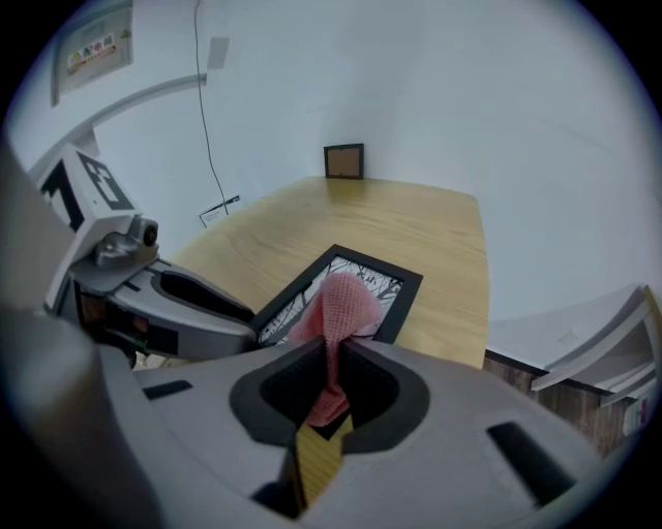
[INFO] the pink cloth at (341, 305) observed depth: 10.8 cm
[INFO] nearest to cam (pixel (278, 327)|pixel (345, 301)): Pixel (345, 301)
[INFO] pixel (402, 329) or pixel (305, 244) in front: Pixel (402, 329)
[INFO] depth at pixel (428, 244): 19.7 cm
